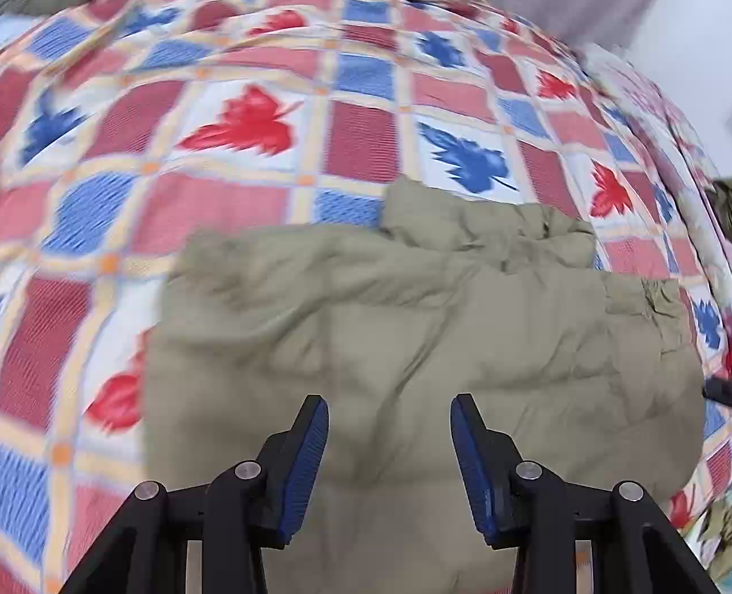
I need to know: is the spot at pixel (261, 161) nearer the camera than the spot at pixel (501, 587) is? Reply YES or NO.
NO
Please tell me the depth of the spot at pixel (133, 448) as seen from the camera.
21.1 cm
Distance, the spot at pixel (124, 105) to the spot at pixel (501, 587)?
65.1 cm
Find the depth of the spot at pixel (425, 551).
19.5 cm
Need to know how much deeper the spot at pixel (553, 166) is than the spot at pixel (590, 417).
22.8 cm
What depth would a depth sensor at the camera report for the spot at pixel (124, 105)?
33.2 cm
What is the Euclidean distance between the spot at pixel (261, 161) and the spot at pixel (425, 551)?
40.3 cm
